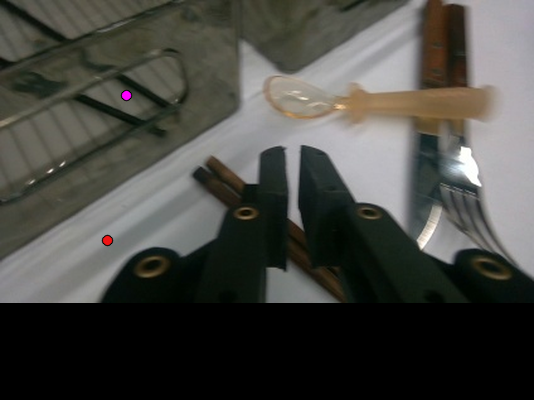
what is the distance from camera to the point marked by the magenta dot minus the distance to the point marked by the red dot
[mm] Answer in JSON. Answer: {"value_mm": 40}
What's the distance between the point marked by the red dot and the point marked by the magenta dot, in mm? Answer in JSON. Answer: {"value_mm": 86}
